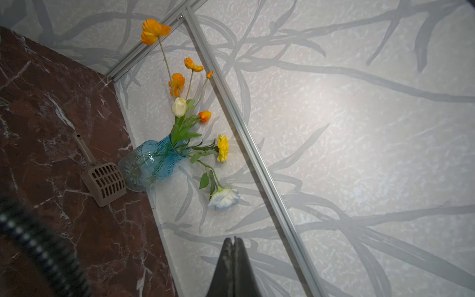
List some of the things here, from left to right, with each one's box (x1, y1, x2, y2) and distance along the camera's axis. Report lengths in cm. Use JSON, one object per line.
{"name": "brown slotted litter scoop", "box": [72, 133, 126, 207], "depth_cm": 43.7}
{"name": "blue glass vase", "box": [118, 135, 187, 192], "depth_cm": 50.0}
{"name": "yellow flower", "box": [141, 19, 171, 45], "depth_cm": 35.6}
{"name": "orange flower", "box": [168, 73, 185, 97], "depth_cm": 53.8}
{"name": "white flower", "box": [171, 97, 187, 117], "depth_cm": 40.4}
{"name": "yellow flower", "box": [184, 57, 204, 72], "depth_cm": 44.9}
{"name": "orange flower", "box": [198, 111, 212, 123], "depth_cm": 53.0}
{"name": "white flower", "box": [208, 187, 240, 210], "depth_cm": 43.6}
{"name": "yellow flower", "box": [217, 134, 229, 162], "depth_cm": 47.0}

